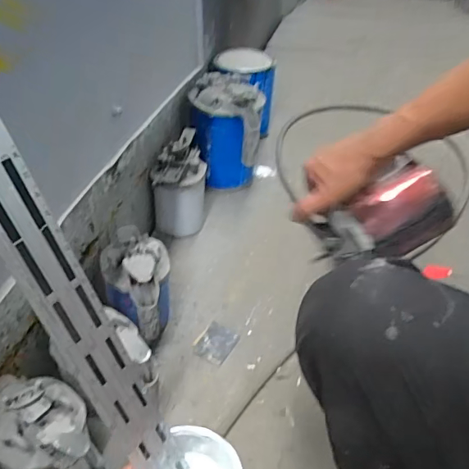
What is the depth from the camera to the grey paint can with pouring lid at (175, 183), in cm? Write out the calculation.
Edges: (185, 127), (185, 239)
Physical size parallel to the image plane ≈ 23.0 cm
Size in the image = 239 − 127 = 112 px
Focal length ≈ 460 px
Distance = focal length × physical size ÷ size in the image = 460 × 23.0 ÷ 112 = 94.5 cm
